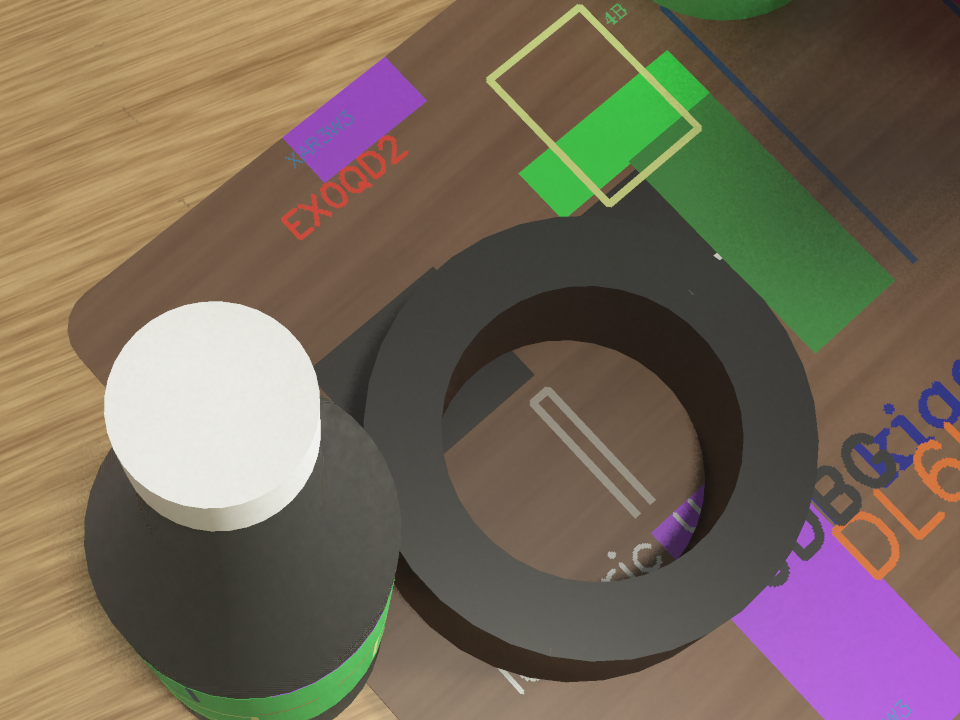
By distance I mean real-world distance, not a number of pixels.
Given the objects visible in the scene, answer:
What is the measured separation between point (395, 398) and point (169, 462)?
0.196 m

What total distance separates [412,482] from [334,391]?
6.3cm

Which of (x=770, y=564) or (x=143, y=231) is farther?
(x=143, y=231)

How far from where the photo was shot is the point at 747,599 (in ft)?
1.419

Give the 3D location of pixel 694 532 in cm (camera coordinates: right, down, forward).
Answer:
(5.8, 4.7, 48.3)

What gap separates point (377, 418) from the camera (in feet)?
1.437

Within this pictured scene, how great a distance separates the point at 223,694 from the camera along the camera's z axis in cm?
34.5

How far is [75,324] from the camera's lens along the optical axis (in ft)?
1.601

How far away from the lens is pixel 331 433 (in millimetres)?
316

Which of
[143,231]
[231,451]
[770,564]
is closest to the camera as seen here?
[231,451]

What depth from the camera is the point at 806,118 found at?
523 millimetres

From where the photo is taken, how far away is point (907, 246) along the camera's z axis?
20.25 inches

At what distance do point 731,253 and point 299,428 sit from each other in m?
0.282

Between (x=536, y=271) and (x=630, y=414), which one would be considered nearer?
(x=536, y=271)

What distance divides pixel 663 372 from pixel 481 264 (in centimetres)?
7.0

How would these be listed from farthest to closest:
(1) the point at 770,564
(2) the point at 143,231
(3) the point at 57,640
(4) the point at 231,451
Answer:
1. (2) the point at 143,231
2. (3) the point at 57,640
3. (1) the point at 770,564
4. (4) the point at 231,451

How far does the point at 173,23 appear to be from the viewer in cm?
51.7

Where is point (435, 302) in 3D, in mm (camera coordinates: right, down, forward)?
(-11, -15, 447)

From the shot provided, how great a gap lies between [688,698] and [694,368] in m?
0.088

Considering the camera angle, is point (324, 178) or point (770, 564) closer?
point (770, 564)

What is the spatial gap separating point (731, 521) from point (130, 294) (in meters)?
0.178

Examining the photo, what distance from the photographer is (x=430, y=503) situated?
1.421ft

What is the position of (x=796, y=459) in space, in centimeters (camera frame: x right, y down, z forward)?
(7.9, 2.5, 44.4)
